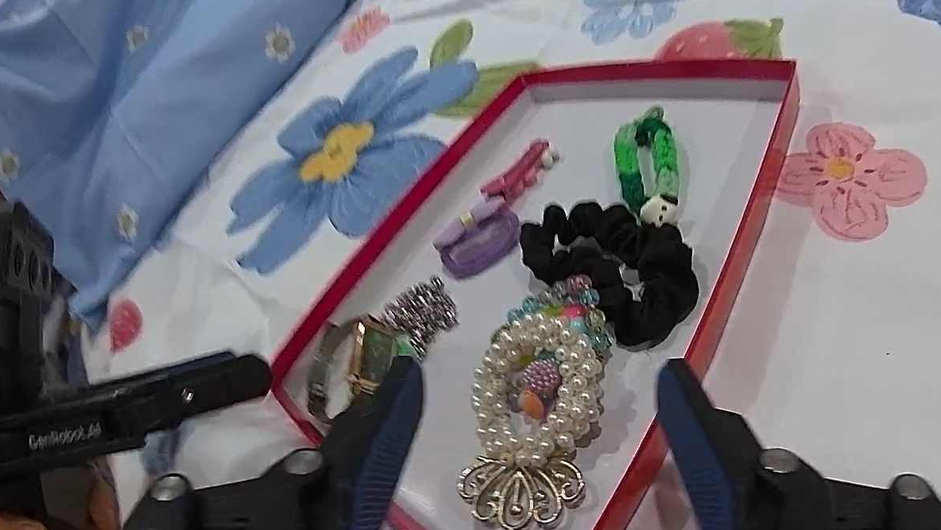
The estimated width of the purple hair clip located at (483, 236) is 3.5cm.
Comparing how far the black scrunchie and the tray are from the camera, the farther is the tray.
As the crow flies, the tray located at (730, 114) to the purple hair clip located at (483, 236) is 16.2cm.
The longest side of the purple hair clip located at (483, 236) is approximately 5.0cm.
